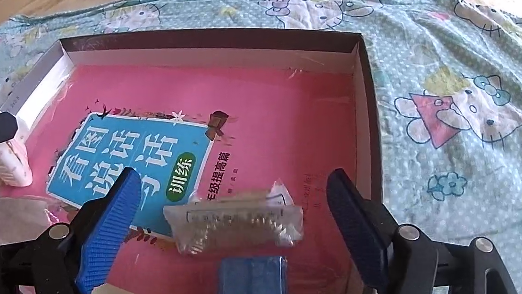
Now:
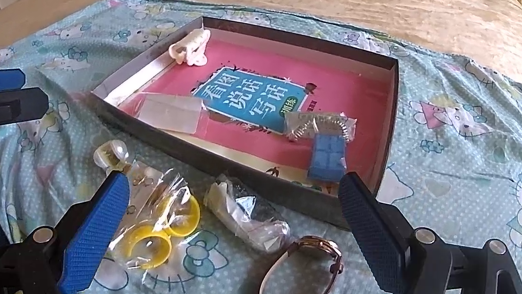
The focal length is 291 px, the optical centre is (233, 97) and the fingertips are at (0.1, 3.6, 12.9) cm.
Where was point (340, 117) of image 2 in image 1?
[267, 209]
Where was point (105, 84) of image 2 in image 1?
out of view
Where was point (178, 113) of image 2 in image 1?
[25, 230]
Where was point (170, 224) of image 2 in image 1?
out of view
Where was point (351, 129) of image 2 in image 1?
[294, 224]
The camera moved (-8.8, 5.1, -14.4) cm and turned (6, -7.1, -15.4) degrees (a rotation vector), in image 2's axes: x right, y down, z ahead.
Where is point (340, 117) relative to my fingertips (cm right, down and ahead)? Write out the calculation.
Same point in image 1: (267, 209)
Lens distortion: small
With the camera's turn undone = (267, 209) rotated by (-6, 7.1, 15.4) degrees = (269, 258)
Parallax in y = 258 - 117 = 141 px
Pixels from centre = 258 - 97 = 161 px
Depth = (focal length * move down - pixels from centre * move ahead) / parallax = (291 * 5.1 - 161 * (-14.4)) / 141 = (1484.1 - (-2318.4)) / 141 = 3802.5 / 141 = 27.0 cm
Right of the camera: about 10.5 cm
Down from the camera: about 1.9 cm
From the fingertips = (right, down, depth) - fingertips = (10.5, 1.9, 27.0) - (0.1, 3.6, 12.9) = (10.4, -1.7, 14.1) cm
If I closed now, would that point be between the fingertips? no
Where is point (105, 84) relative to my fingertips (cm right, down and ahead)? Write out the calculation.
Same point in image 1: out of view, so can't triangulate
Estimated depth: about 31.8 cm
Right of the camera: about -15.0 cm
Down from the camera: about -1.6 cm
From the fingertips = (right, down, depth) - fingertips = (-15.0, -1.6, 31.8) - (0.1, 3.6, 12.9) = (-15.1, -5.2, 18.9) cm
If I closed now, would that point be between the fingertips? no
